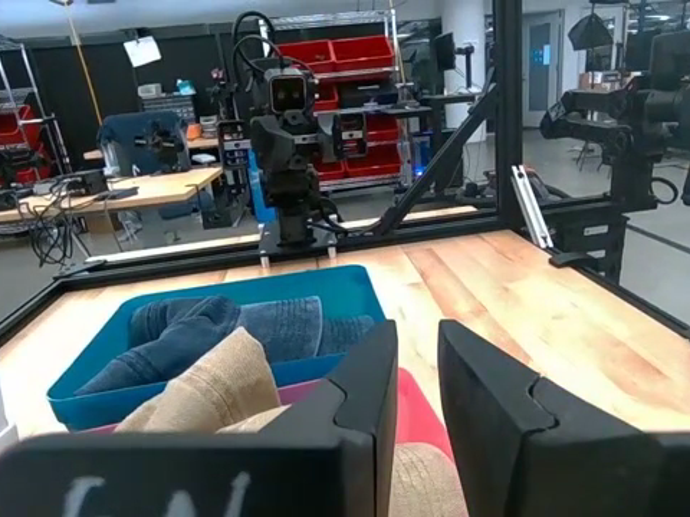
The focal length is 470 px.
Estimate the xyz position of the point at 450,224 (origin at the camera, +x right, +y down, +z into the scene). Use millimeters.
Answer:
(188, -60, 817)

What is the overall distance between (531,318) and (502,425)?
47.8 cm

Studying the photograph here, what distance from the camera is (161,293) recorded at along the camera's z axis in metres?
0.504

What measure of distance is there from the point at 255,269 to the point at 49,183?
2.074 meters

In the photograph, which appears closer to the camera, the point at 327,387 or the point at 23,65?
the point at 327,387

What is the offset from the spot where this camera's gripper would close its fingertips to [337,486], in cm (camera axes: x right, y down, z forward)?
(-1.8, -0.3, -7.4)

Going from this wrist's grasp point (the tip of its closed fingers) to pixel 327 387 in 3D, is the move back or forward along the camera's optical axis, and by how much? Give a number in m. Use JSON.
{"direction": "back", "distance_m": 0.037}

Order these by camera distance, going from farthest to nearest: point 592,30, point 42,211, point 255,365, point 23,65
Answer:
point 23,65, point 592,30, point 42,211, point 255,365

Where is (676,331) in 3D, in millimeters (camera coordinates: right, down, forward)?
(332, 73, 441)

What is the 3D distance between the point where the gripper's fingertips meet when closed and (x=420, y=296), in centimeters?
49.1

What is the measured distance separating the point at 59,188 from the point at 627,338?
2335mm

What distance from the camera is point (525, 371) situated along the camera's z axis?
0.076m

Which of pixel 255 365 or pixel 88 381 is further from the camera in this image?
pixel 88 381

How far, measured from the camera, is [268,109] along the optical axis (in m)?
0.595

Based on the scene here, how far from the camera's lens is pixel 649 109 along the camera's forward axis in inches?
28.73

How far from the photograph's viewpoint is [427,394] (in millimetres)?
400

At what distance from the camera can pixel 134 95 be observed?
463.5 centimetres

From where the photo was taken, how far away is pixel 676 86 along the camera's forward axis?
0.688 meters

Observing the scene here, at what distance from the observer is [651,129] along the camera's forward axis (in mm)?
747

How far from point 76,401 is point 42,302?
45.4 cm

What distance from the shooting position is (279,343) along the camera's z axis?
401mm

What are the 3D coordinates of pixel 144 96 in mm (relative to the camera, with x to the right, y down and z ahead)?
(-1918, -1552, 4601)

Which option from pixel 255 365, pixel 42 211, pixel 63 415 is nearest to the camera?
pixel 255 365

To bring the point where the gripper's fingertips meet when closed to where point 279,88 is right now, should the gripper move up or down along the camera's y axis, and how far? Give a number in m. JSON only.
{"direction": "up", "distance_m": 0.231}

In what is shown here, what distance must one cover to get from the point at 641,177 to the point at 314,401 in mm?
925

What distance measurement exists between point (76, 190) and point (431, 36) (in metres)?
3.582
